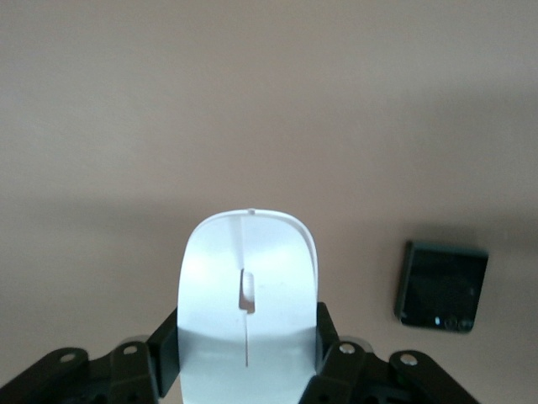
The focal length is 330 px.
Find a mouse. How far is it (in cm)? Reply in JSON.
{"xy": [247, 290], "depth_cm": 12.6}
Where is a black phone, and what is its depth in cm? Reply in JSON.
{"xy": [441, 279], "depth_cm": 30.4}
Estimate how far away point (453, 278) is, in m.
0.303
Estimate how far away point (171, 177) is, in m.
0.317
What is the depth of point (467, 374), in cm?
32.9
